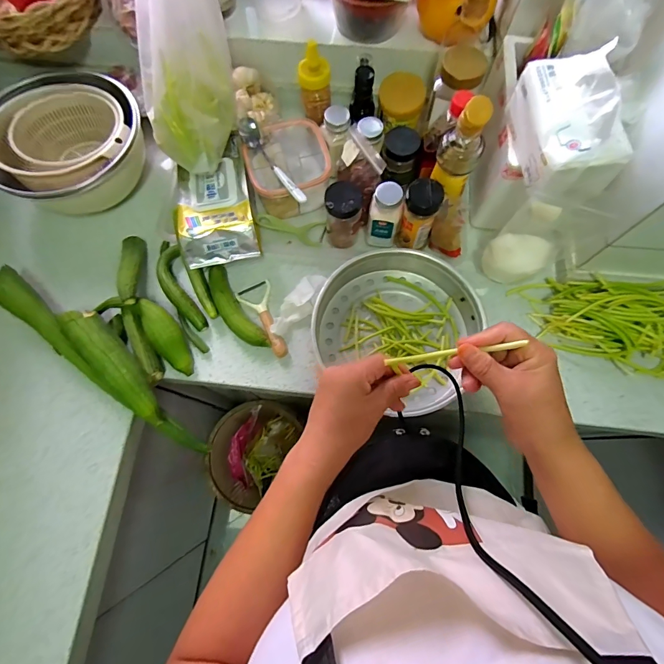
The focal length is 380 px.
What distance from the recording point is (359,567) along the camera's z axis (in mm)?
238

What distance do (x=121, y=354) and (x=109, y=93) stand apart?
44.9 cm

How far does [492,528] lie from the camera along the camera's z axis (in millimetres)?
307

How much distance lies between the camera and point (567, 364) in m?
0.598

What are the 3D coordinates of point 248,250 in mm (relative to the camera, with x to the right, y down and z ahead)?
(-129, -127, 590)

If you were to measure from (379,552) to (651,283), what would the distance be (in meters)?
0.654

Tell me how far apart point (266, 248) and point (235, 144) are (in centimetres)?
18.3

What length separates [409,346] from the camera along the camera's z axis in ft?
1.968

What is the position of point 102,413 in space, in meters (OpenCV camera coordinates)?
(-0.361, 0.128, 0.597)

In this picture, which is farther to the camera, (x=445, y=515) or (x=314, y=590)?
(x=445, y=515)

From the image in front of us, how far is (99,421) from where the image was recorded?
59.6 cm

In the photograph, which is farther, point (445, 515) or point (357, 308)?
point (357, 308)

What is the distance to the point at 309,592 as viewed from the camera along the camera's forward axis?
0.253m

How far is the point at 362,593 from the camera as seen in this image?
218mm

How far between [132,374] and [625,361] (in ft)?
2.469

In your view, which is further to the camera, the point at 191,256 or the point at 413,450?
the point at 191,256

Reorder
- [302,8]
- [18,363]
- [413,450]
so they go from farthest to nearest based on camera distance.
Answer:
[302,8] > [18,363] > [413,450]

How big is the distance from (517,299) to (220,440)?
2.767 feet

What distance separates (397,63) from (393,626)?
0.795m

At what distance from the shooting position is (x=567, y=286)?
62.0cm

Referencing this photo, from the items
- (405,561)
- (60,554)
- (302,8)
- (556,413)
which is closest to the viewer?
(405,561)

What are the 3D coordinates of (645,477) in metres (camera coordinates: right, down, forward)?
(0.586, 0.272, 0.710)

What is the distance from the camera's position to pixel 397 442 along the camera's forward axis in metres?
0.482
